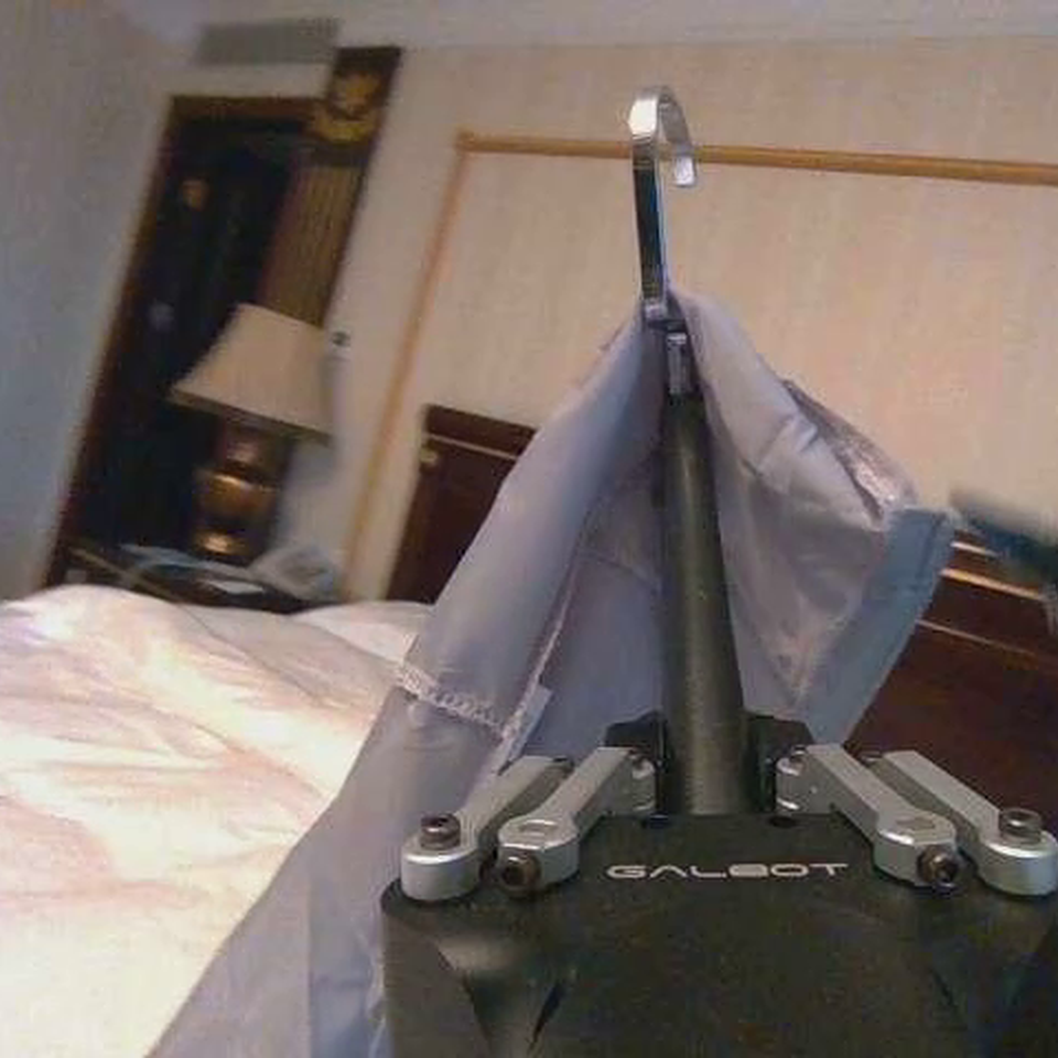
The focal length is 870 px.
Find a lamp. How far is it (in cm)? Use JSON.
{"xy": [261, 380], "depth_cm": 237.8}
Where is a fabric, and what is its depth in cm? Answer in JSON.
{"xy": [144, 748], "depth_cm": 105.8}
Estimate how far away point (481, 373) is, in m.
2.45
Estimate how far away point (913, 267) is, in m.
1.94
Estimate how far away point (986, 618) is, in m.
1.73
